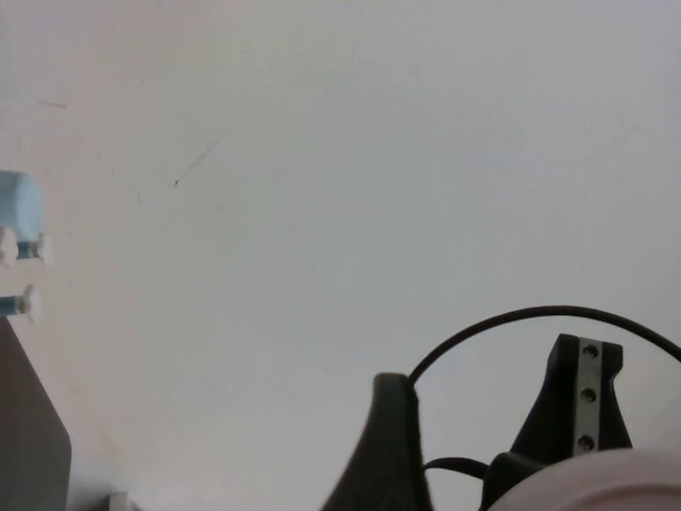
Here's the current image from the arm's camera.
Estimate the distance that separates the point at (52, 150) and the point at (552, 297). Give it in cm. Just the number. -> 61.9
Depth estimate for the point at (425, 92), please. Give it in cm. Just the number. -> 64.9
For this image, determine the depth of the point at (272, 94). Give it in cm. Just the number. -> 63.7
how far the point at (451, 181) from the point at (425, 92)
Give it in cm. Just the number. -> 11.3
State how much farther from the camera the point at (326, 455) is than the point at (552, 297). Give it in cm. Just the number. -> 18.7
